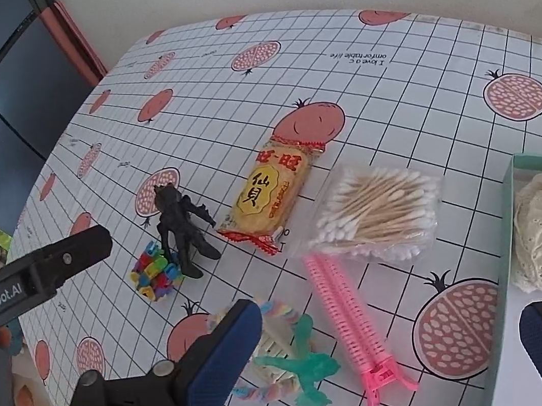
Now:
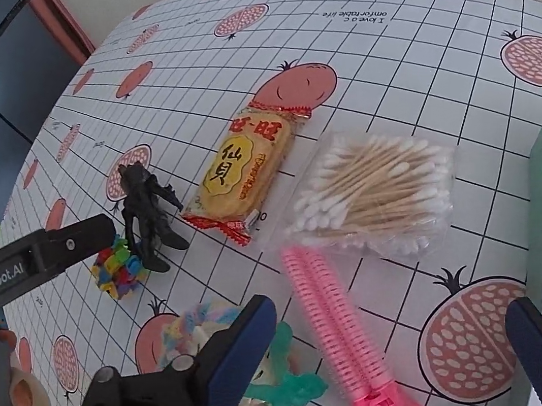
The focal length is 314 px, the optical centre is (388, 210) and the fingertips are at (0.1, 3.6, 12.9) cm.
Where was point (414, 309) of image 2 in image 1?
[409, 303]
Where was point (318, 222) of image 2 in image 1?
[335, 235]
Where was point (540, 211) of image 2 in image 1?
[508, 226]
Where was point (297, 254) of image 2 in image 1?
[318, 260]
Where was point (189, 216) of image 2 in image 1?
[224, 231]
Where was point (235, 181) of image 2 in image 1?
[265, 203]
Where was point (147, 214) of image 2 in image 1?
[183, 229]
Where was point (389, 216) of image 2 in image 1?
[389, 231]
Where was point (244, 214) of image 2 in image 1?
[272, 230]
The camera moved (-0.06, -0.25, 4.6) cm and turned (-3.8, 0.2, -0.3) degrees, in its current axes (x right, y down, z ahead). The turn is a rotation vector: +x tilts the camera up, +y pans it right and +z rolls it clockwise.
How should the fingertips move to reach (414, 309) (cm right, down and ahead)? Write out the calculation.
In image 1: (409, 303)
Lens distortion: small
With the camera's turn undone = (409, 303) rotated by (3.8, -0.2, 0.3) degrees = (407, 281)
Parallax in y = 281 − 309 = -28 px
Pixels from centre = 281 − 210 = 71 px
Depth = (focal length × move down − pixels from centre × move ahead) ÷ parallax = (314 × (-0.25) − 71 × 4.6) ÷ (-28) = (-78.5 − 326.6) ÷ (-28) = -405.1 ÷ (-28) = 14.5 cm
Right of the camera ≈ 1.3 cm
Down from the camera ≈ 4.7 cm
Offset = (right, down, depth) − fingertips = (1.3, 4.7, 14.5) − (0.1, 3.6, 12.9) = (1.2, 1.1, 1.6) cm
Would the fingertips close on that exact spot? maybe
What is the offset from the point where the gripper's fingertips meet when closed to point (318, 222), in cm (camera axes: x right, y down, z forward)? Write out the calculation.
In image 1: (335, 235)
Lens distortion: small
With the camera's turn undone = (335, 235) rotated by (3.8, -0.2, 0.3) degrees = (334, 214)
Parallax in x = 334 − 318 = 16 px
Pixels from centre = 334 − 388 = -54 px
Depth = (focal length × move right − pixels from centre × move ahead) ÷ parallax = (314 × (-0.06) − (-54) × 4.6) ÷ 16 = (-18.84 − (-248.4)) ÷ 16 = 229.56 ÷ 16 = 14.3 cm
Right of the camera = (x − centre x) × depth ÷ focal length = (318 − 388) × 14.3 ÷ 314 = -3.2 cm
Down from the camera = (y − centre y) × depth ÷ focal length = (222 − 210) × 14.3 ÷ 314 = 0.5 cm
Offset = (right, down, depth) − fingertips = (-3.2, 0.5, 14.3) − (0.1, 3.6, 12.9) = (-3.3, -3.1, 1.4) cm
Would the fingertips close on that exact spot? no
